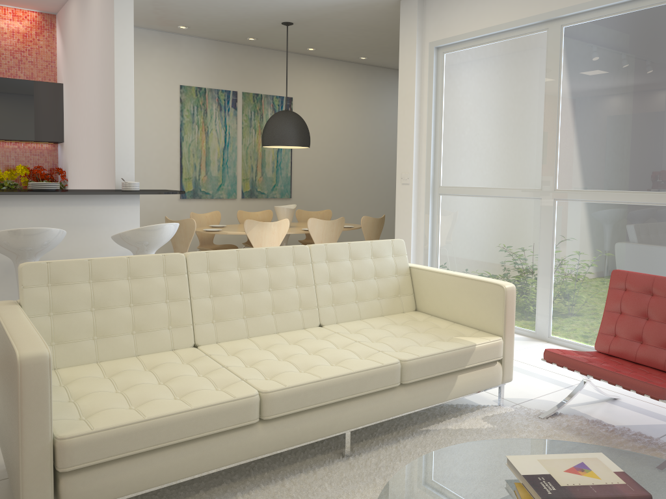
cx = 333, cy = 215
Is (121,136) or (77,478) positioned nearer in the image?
(77,478)

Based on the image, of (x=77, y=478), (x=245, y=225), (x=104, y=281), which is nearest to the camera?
(x=77, y=478)

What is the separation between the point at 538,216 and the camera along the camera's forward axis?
15.9 feet

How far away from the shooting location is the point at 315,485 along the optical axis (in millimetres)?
2470

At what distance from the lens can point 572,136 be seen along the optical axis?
15.0 feet

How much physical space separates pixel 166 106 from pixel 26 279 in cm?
525

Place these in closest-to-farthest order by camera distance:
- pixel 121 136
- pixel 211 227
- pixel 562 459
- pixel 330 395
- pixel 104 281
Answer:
pixel 562 459
pixel 330 395
pixel 104 281
pixel 121 136
pixel 211 227

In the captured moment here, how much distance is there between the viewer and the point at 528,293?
4.96 meters

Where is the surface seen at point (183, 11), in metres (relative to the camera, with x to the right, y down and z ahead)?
(-1.70, -2.31, 6.52)

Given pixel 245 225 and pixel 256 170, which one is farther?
pixel 256 170

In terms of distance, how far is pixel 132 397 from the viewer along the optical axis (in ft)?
7.60

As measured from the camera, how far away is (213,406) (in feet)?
7.45

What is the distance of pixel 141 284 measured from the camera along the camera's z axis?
9.51ft

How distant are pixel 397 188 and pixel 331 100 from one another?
11.1ft

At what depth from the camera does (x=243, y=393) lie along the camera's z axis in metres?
2.38

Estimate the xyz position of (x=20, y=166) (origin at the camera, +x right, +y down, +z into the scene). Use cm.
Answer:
(-331, -52, 609)

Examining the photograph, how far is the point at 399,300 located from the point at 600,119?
2136mm

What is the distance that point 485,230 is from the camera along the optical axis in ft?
17.5

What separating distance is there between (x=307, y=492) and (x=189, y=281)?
122cm

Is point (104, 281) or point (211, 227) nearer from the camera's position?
point (104, 281)

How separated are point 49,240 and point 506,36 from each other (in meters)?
4.00

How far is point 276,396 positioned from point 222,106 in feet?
20.0

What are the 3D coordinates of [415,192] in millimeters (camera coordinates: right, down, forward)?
(843, -235, 5896)
